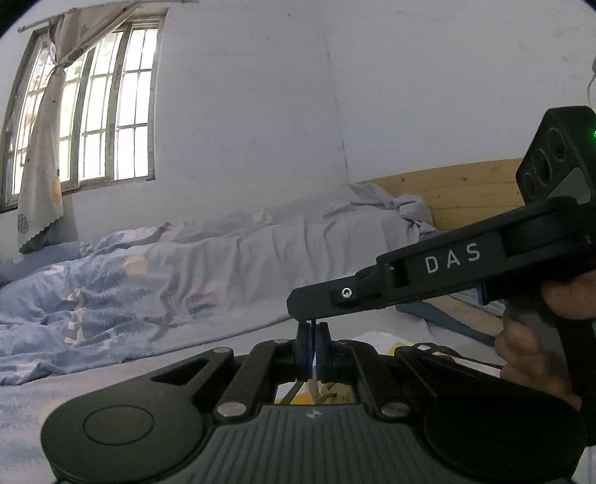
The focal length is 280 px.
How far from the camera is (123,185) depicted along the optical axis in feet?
3.479

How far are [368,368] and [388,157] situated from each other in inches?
59.93

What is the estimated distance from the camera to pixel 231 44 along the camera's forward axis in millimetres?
1237

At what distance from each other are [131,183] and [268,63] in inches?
41.96

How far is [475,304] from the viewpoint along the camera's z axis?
444 millimetres

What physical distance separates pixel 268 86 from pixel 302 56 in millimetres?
397

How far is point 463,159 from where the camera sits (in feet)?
3.451

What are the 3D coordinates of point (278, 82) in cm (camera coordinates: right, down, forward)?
(-20.6, -108.3, 142.5)

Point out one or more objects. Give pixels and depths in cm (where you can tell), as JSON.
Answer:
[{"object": "thin dark lace", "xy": [314, 323]}, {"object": "rumpled quilt", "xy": [123, 294], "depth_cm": 64.2}]

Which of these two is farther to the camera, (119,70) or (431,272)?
(119,70)

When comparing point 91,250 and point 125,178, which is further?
point 125,178

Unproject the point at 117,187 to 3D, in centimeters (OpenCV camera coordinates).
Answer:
(-92.4, -35.0, 104.5)

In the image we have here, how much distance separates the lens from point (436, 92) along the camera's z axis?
3.508 ft

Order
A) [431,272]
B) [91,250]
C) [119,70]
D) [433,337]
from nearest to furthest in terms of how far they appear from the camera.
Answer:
[431,272]
[433,337]
[91,250]
[119,70]

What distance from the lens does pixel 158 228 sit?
1019mm

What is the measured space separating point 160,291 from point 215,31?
5.104 feet

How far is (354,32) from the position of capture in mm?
1363

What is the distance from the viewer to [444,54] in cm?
96.0
